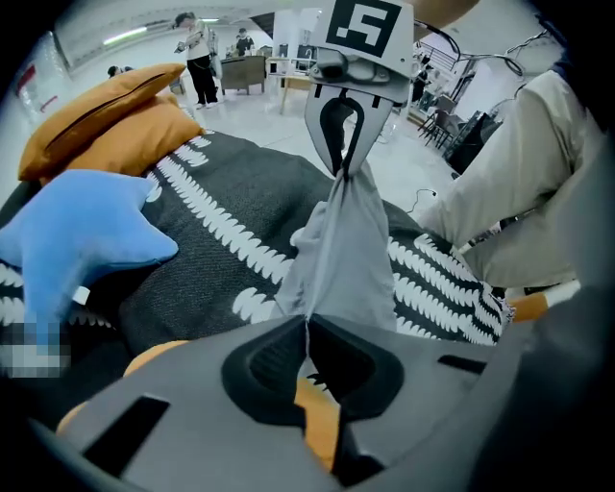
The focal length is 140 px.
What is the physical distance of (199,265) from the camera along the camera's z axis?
0.649 ft

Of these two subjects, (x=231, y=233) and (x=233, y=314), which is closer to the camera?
(x=233, y=314)

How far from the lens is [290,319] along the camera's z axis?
0.328 feet

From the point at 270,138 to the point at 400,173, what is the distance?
51.99 inches

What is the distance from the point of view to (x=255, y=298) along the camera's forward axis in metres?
0.190

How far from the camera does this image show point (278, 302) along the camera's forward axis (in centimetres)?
18.4

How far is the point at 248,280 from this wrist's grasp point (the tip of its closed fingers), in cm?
13.3

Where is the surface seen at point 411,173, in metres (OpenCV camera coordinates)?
(1.151, -0.773, 1.337)

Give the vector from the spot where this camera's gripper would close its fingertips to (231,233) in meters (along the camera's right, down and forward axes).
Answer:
(-0.138, -0.069, 0.116)

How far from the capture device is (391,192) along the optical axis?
3.617ft

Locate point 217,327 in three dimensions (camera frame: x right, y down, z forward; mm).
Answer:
(-128, 120, 168)

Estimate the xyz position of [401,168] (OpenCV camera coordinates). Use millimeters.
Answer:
(1009, -807, 1332)

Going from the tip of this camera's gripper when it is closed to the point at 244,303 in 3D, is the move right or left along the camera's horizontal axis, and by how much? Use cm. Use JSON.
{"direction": "left", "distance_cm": 9.8}

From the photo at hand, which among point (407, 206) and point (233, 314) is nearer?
point (233, 314)

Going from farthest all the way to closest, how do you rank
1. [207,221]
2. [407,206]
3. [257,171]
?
[407,206], [257,171], [207,221]

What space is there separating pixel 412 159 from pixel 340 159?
2154 millimetres

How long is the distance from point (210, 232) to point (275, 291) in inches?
5.91

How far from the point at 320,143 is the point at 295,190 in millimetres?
138

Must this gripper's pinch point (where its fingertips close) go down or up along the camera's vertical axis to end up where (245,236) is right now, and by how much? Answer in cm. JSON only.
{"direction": "up", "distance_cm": 6.3}

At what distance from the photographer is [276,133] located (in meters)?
1.196

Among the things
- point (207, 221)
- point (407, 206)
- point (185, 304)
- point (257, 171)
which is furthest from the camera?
point (407, 206)

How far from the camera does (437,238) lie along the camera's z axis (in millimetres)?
278

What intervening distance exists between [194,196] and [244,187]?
10.6 cm

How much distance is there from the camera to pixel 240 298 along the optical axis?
189 mm

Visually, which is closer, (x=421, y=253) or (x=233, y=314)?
(x=233, y=314)

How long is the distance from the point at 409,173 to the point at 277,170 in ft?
5.502

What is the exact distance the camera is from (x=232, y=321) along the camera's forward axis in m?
0.174
